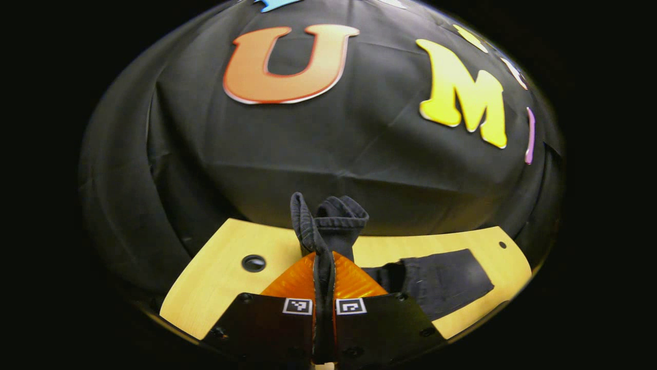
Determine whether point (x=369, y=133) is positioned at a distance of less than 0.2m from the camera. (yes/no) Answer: no
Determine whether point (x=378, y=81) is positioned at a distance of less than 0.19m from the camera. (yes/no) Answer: no
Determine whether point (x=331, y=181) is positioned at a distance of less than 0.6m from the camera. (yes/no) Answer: yes
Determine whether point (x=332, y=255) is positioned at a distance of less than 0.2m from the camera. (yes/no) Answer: yes
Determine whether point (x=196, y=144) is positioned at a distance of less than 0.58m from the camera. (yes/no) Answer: yes
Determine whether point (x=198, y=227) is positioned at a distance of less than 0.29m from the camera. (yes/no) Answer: no
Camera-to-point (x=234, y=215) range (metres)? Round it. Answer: Roughly 0.44m from the viewpoint.
